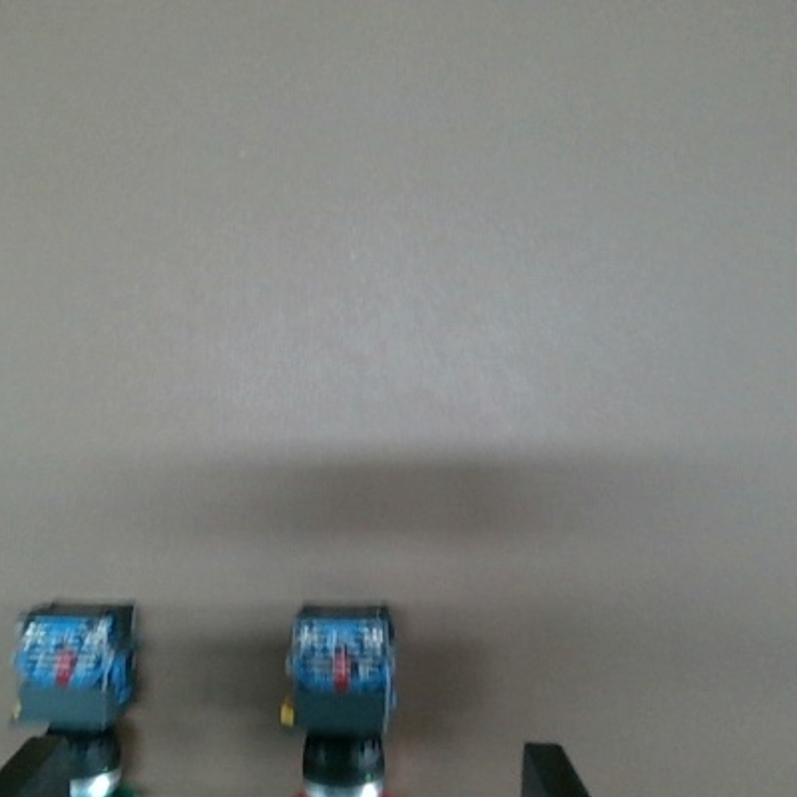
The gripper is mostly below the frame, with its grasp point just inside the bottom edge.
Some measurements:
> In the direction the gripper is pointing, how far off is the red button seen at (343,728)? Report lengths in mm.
Estimated 98 millimeters.
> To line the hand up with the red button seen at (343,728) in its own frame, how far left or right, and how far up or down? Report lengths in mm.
Go 8 millimeters to the right and 37 millimeters down.
